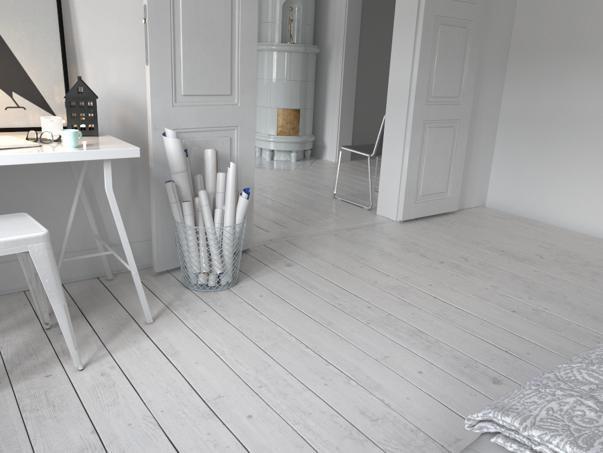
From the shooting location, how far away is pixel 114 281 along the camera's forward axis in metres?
2.72

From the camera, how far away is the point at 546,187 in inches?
166

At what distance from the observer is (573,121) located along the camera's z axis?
398 cm

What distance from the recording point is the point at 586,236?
3.91 m

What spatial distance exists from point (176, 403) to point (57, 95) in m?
1.49

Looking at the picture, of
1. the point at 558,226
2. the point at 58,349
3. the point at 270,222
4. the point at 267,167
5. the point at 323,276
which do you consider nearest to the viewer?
the point at 58,349

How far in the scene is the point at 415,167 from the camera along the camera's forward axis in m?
3.92

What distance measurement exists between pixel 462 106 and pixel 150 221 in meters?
2.55

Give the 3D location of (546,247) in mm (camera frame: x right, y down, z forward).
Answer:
(1683, 141, 3620)

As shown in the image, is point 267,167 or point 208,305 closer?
point 208,305

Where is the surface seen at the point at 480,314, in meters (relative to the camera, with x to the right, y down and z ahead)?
(0.87, 0.43, 2.56)

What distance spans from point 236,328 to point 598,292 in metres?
1.99

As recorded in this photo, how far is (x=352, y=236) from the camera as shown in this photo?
3638 mm

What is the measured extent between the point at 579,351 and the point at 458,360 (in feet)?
1.85

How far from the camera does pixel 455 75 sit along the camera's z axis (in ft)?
12.9

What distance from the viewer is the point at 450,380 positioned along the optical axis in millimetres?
1990

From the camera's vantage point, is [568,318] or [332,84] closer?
[568,318]

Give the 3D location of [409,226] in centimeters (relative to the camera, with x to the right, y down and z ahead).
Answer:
(81, 0, 395)

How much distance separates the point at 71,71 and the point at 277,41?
386 centimetres

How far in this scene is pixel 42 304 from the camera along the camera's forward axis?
2.18m

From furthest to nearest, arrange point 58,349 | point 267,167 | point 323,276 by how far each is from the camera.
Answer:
point 267,167, point 323,276, point 58,349

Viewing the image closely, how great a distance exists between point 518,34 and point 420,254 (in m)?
2.18

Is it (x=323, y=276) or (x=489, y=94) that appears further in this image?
(x=489, y=94)
